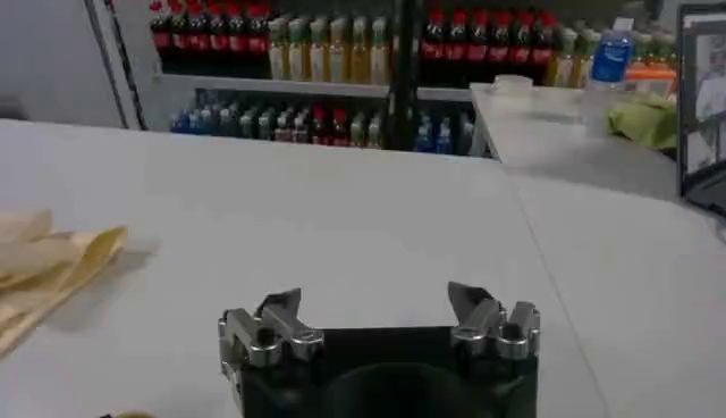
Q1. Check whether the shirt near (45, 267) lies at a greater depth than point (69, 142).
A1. no

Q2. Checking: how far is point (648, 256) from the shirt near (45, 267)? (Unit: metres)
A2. 0.631 metres

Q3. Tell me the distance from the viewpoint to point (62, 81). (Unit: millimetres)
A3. 2088 millimetres

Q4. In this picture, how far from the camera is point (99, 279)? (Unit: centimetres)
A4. 35.6 centimetres

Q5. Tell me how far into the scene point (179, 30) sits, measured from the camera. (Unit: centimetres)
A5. 132.0 centimetres

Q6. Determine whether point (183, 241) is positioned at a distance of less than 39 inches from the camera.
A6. yes

